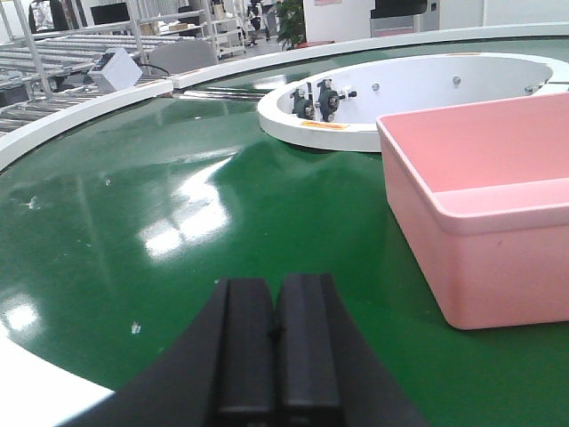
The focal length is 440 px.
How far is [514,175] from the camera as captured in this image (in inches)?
19.56

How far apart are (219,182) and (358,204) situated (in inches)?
8.58

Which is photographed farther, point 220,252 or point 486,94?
point 486,94

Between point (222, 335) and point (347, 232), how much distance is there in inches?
14.85

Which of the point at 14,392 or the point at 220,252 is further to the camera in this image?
the point at 220,252

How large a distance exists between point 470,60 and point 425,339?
912 mm

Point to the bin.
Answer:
(488, 205)

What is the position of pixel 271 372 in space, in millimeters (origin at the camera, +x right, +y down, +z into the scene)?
(-1, 35, 86)

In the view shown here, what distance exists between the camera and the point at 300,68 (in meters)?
1.420

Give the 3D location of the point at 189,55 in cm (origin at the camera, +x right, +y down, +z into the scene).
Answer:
(-42.8, -69.9, 222.0)

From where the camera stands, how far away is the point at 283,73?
1.384 metres

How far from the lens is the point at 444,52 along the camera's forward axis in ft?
4.504

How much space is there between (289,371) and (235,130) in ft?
2.661

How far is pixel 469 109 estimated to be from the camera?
0.471 m

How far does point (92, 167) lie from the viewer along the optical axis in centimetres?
78.1

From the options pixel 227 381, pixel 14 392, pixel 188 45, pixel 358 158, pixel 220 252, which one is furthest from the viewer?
pixel 188 45

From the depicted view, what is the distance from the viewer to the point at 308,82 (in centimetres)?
103.9

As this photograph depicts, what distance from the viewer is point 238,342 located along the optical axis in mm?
95
